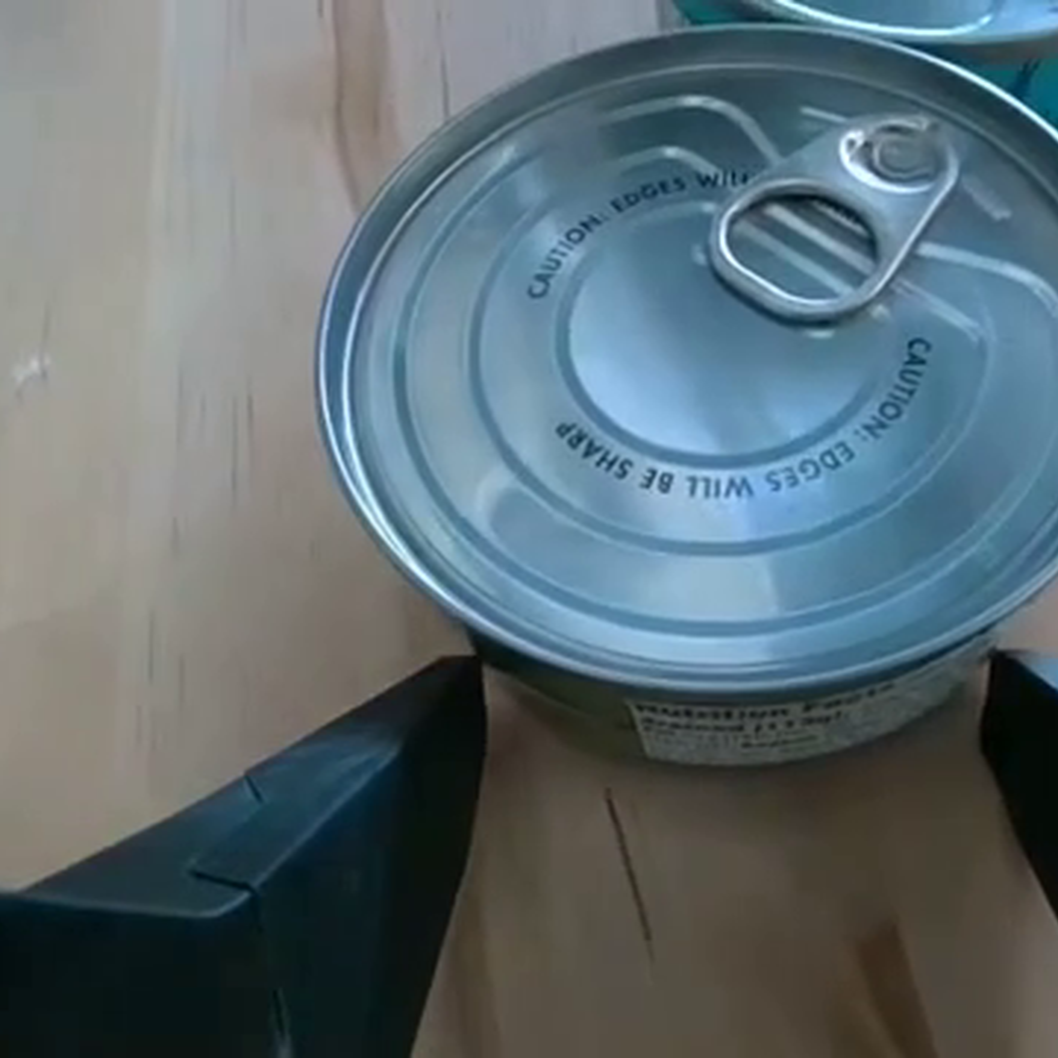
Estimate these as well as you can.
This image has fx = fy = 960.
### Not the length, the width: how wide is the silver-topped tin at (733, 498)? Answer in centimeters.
Around 7.1 cm, I'd say.

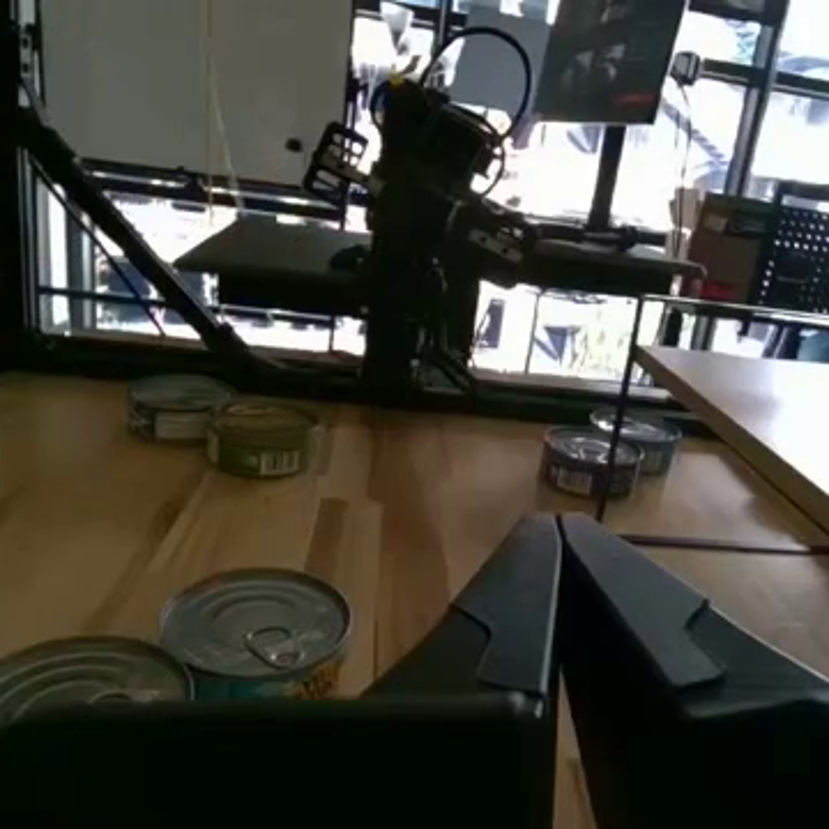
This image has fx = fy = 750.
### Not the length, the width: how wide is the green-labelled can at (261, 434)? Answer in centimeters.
Around 7.8 cm, I'd say.

